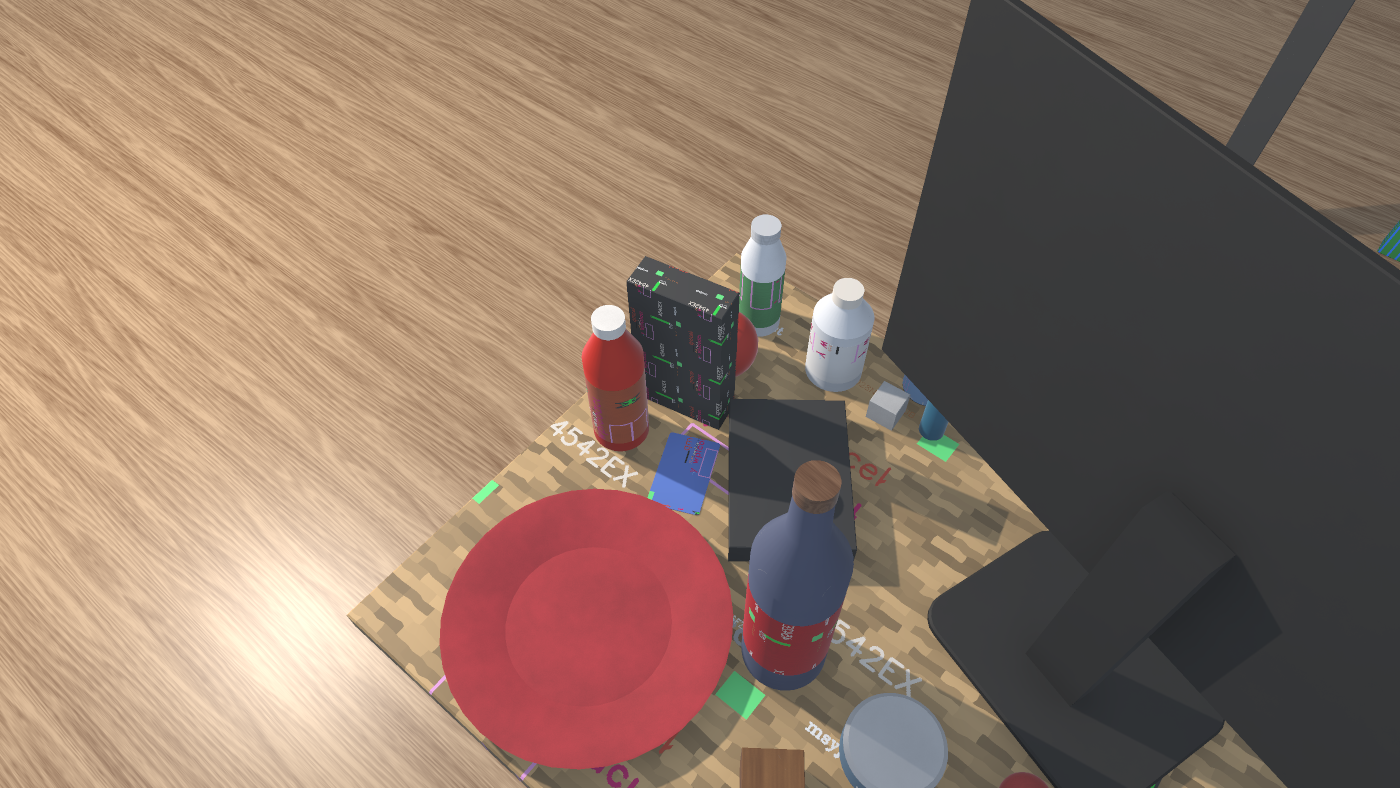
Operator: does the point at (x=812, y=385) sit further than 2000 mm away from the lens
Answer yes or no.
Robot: no
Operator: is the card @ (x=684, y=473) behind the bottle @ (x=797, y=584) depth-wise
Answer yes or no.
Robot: yes
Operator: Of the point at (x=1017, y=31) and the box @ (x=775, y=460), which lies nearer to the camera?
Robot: the point at (x=1017, y=31)
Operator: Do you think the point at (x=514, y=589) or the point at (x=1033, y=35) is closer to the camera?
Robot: the point at (x=1033, y=35)
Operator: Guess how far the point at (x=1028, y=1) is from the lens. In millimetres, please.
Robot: approx. 2604 mm
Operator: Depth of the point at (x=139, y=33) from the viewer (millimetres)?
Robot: approx. 2519 mm
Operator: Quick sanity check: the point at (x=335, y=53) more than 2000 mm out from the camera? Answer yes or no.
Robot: yes
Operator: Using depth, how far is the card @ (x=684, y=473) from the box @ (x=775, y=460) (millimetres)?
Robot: approx. 94 mm
